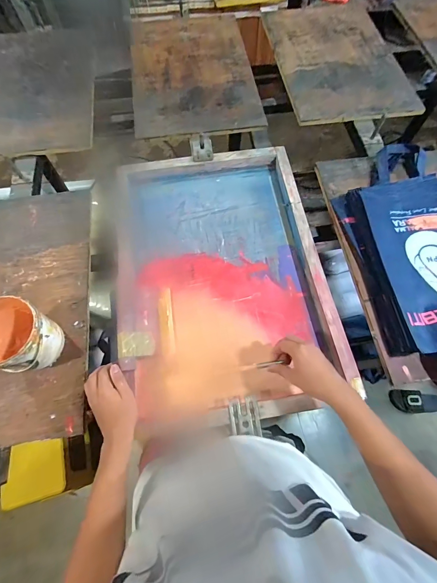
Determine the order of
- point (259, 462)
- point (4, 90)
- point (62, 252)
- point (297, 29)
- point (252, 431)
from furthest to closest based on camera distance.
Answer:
point (297, 29) → point (4, 90) → point (62, 252) → point (252, 431) → point (259, 462)

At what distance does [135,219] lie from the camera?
705 mm

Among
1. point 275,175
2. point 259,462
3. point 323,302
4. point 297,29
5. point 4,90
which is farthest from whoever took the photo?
point 297,29

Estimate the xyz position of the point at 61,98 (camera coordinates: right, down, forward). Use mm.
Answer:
(-507, -624, 944)

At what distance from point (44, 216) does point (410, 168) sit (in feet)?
3.201

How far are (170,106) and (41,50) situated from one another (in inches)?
22.74

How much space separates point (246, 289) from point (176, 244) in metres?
0.203

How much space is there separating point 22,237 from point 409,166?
103.1 centimetres

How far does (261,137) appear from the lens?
101.9 cm

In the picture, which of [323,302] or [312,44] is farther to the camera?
[312,44]

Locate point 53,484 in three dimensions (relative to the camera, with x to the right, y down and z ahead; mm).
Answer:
(-612, 720, 1081)

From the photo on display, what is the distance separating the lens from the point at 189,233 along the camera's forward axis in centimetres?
73.1

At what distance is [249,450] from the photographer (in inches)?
15.51

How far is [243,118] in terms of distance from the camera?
89.7 centimetres

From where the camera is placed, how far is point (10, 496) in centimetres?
104.8

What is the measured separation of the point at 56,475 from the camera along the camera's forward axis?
1088 millimetres

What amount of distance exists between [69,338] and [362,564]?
607mm

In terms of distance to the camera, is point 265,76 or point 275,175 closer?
point 275,175

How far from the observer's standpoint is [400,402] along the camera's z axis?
1.406m

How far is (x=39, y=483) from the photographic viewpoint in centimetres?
107.6

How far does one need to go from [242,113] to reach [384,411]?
1426mm

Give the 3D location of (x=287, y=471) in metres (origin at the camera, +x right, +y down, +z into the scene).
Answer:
(0.090, 0.234, 0.378)

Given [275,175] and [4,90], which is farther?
[4,90]
